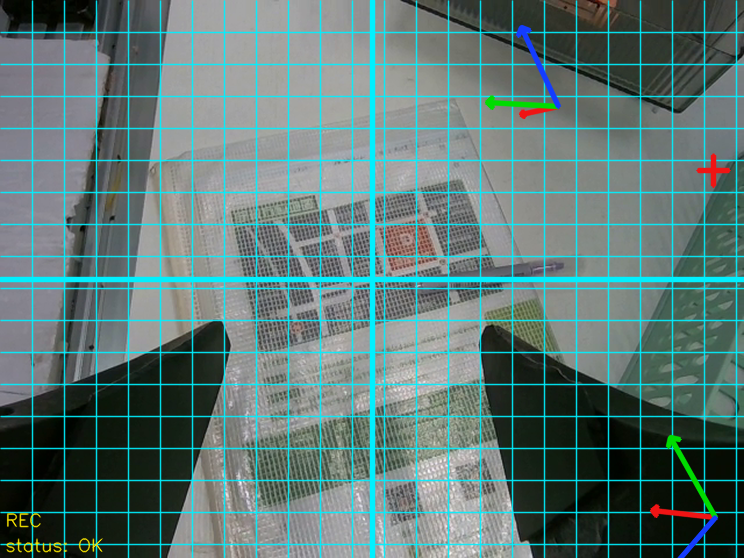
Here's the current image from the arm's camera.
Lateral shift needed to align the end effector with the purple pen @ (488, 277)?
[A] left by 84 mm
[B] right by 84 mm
B
